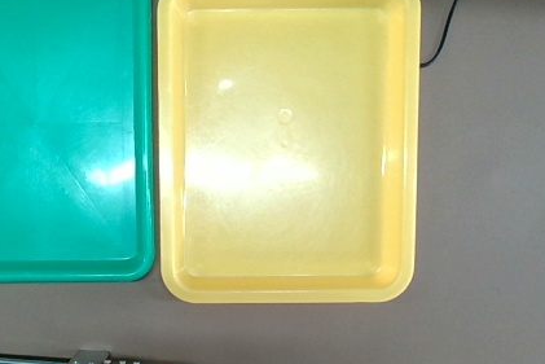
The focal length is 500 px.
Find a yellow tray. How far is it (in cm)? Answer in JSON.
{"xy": [289, 73], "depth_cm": 53.2}
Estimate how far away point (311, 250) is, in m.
0.547
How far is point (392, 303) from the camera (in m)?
0.554
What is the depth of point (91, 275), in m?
0.527
